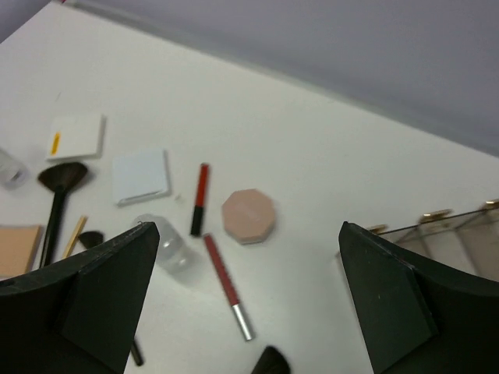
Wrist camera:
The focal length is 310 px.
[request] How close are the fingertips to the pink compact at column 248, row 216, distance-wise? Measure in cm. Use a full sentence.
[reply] The Euclidean distance from the gripper fingertips to the pink compact at column 248, row 216 is 22.5 centimetres.
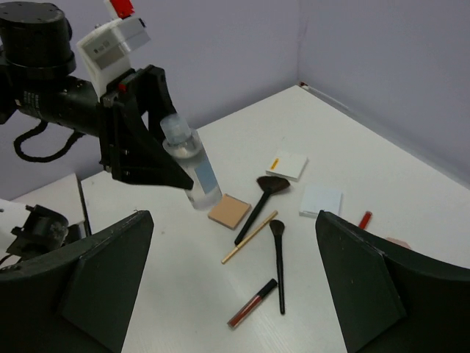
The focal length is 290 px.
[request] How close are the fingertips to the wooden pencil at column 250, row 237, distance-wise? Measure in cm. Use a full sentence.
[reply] The Euclidean distance from the gripper fingertips to the wooden pencil at column 250, row 237 is 41.7 centimetres.
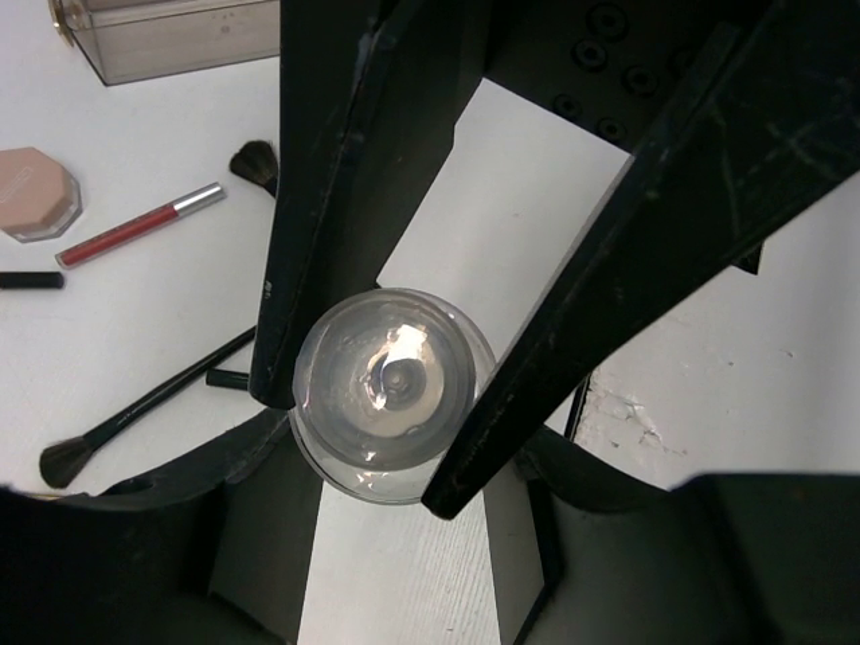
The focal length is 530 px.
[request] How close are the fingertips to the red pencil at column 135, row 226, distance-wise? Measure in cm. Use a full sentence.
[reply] The Euclidean distance from the gripper fingertips to the red pencil at column 135, row 226 is 34.6 centimetres.
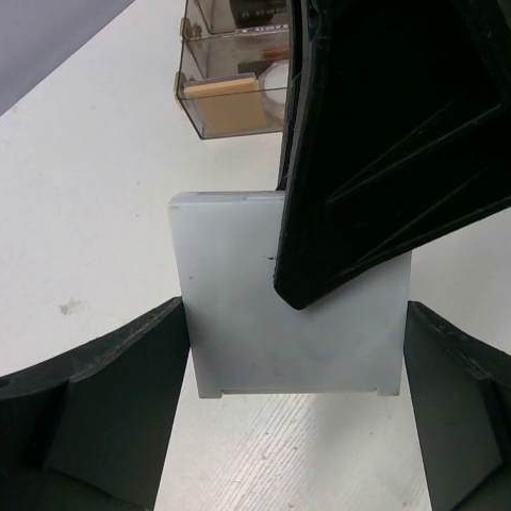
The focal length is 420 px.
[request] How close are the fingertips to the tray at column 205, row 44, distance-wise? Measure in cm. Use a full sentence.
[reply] The Euclidean distance from the gripper fingertips to the tray at column 205, row 44 is 44.0 centimetres.
